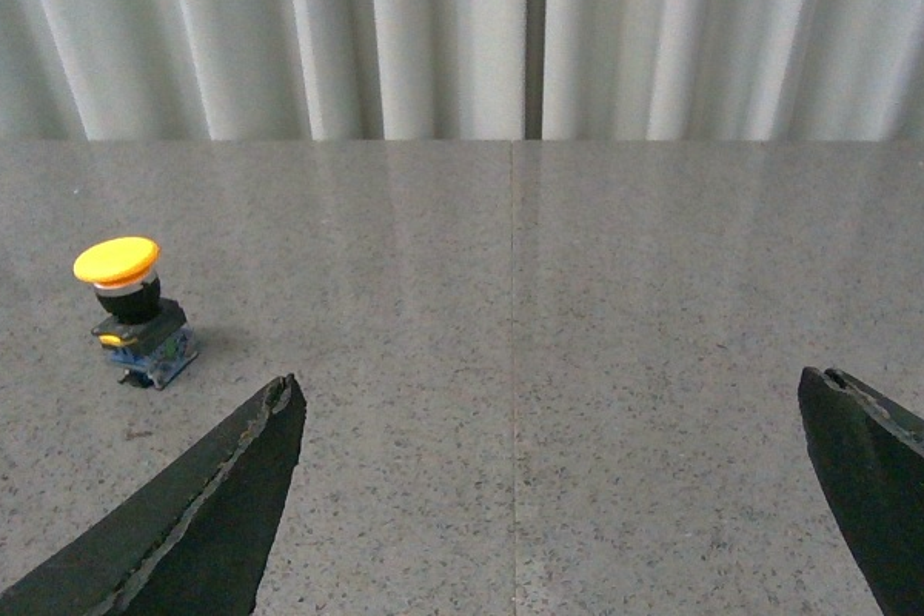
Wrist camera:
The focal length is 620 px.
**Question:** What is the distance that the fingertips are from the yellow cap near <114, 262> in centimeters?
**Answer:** 27.9

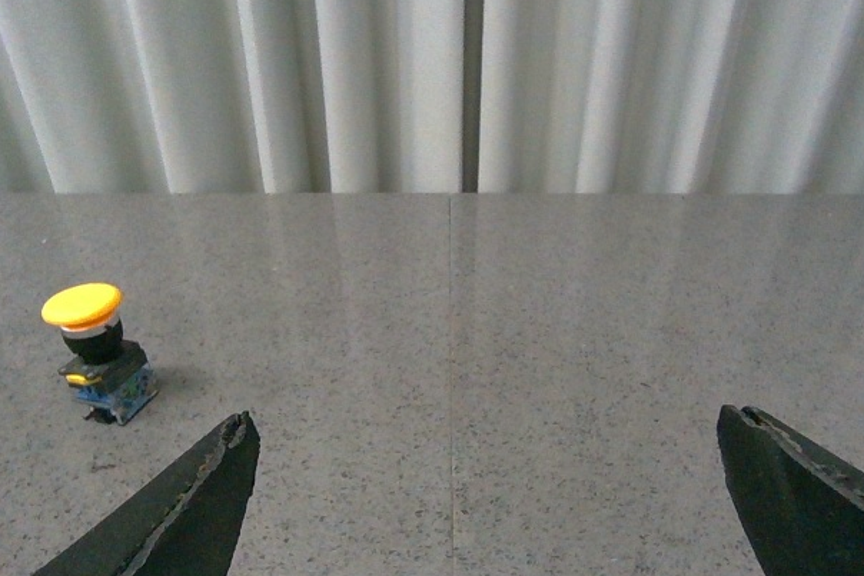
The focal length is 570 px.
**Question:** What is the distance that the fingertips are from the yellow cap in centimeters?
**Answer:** 27.8

